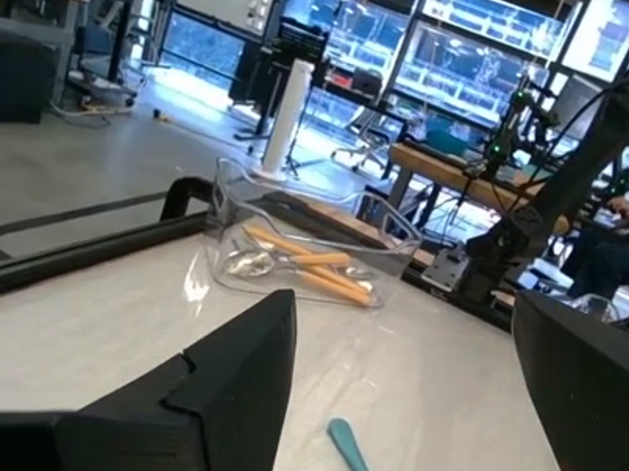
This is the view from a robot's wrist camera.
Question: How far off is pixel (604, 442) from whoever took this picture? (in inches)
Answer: It's about 2.8 inches away.

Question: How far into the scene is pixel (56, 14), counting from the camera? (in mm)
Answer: 3358 millimetres, roughly.

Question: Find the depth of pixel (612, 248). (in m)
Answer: I'd say 2.113 metres.

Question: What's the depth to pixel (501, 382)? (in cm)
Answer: It's about 58.0 centimetres away.

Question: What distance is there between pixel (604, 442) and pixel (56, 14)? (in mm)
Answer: approx 3975 millimetres

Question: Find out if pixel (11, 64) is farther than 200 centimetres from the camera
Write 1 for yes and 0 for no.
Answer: 1

